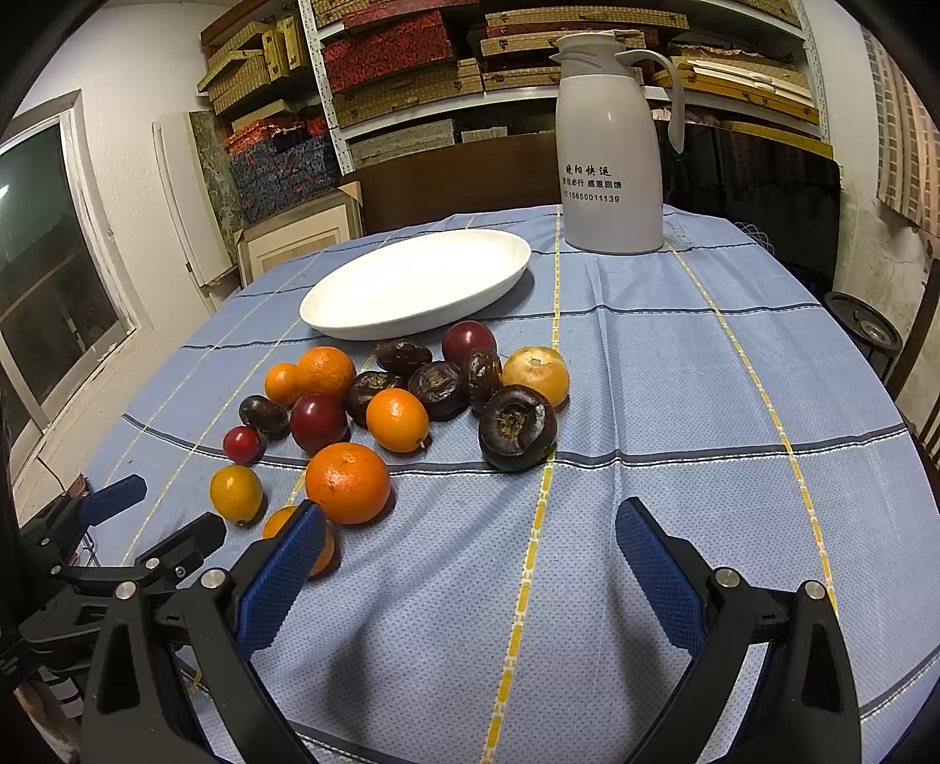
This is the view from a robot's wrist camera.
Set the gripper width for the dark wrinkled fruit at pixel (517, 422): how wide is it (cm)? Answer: The width across the dark wrinkled fruit at pixel (517, 422) works out to 4.2cm.
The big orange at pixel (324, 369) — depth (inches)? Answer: Relative to the camera, the big orange at pixel (324, 369) sits at a depth of 9.4in.
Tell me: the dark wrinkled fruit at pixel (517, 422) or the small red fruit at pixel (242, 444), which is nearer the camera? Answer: Of the dark wrinkled fruit at pixel (517, 422) and the small red fruit at pixel (242, 444), the one in front from the camera's view is the dark wrinkled fruit.
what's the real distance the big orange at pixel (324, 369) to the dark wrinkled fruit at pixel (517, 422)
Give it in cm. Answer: A straight line from the big orange at pixel (324, 369) to the dark wrinkled fruit at pixel (517, 422) would be 14.1cm long.
